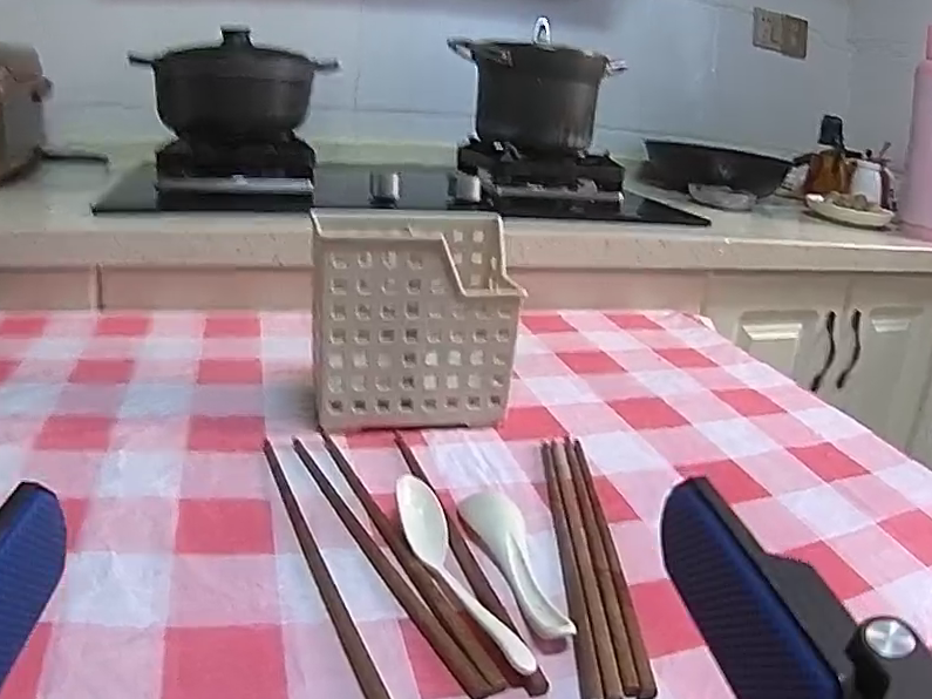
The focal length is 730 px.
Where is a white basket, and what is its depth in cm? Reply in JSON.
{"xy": [415, 300], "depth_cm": 49.4}
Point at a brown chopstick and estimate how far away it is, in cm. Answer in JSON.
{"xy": [369, 681], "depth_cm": 28.6}
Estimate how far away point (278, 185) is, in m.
0.945
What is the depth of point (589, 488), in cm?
44.4
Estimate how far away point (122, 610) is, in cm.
32.0
